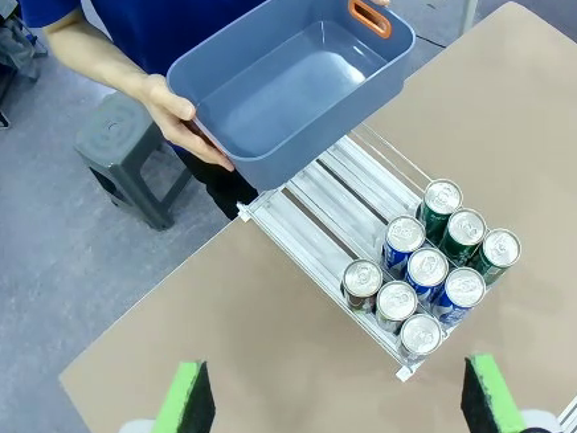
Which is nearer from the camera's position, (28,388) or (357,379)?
(357,379)

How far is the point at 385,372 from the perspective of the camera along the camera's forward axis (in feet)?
2.197

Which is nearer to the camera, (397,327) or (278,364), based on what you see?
(397,327)

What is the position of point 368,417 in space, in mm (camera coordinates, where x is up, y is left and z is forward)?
(-295, -112, 649)

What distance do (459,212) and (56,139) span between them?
6.679 ft

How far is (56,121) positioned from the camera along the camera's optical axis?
2134 millimetres

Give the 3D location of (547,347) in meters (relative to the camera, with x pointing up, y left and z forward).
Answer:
(-0.204, -0.394, 0.639)

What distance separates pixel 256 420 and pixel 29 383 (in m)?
1.429

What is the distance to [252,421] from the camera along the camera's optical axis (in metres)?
0.672

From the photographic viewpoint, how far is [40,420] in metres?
1.574

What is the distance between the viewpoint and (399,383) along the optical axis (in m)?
0.660

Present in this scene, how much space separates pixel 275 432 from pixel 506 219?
498 mm

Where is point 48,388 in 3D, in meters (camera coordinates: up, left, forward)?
(-0.661, 0.952, 1.621)

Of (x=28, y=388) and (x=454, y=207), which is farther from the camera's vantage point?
(x=28, y=388)

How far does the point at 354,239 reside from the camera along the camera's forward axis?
0.749 meters

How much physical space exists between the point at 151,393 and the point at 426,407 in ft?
1.402

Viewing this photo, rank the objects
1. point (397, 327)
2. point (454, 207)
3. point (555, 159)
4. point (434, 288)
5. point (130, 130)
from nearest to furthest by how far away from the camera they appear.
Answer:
point (454, 207) → point (434, 288) → point (397, 327) → point (555, 159) → point (130, 130)

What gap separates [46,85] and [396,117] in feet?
6.932

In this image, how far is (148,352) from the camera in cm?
73.6

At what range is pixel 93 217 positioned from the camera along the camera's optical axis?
1.888m

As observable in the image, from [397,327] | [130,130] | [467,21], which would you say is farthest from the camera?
[130,130]

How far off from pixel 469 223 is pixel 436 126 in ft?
0.914

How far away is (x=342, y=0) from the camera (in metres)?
0.620
